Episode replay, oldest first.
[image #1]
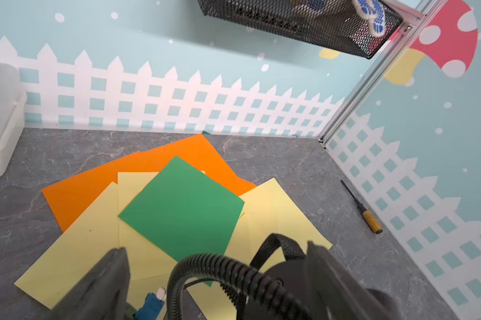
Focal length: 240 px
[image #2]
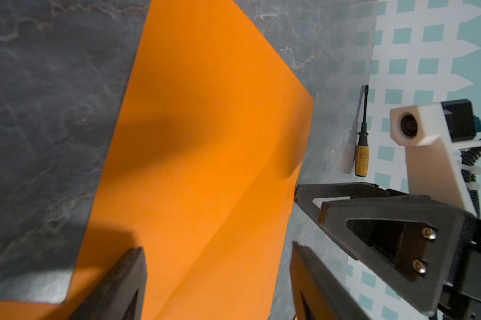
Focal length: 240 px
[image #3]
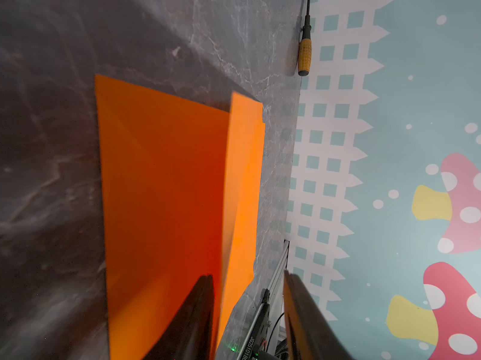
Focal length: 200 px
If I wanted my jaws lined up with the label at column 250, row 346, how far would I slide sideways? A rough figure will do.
Right: 7 millimeters.
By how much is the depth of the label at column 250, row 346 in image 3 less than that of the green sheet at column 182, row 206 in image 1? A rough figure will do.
187 millimeters.
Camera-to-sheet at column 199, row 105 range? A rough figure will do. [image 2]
About 115 millimeters.
